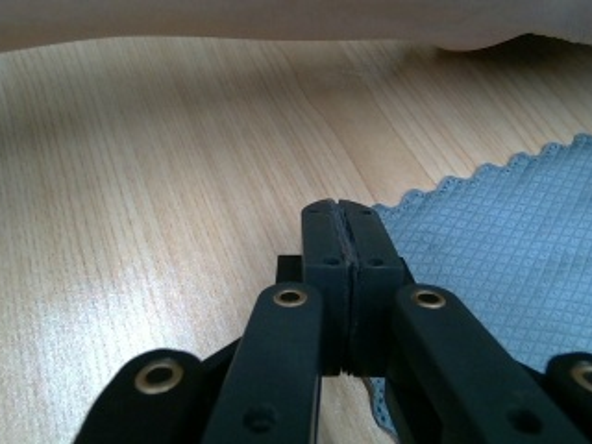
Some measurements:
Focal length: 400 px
* **distance camera to point [465, 108] (inches):** 5.6
* **distance camera to point [248, 219] (inches):** 4.6
* **distance camera to point [415, 145] (inches):** 5.3
* **distance camera to point [86, 311] (inches):** 4.1
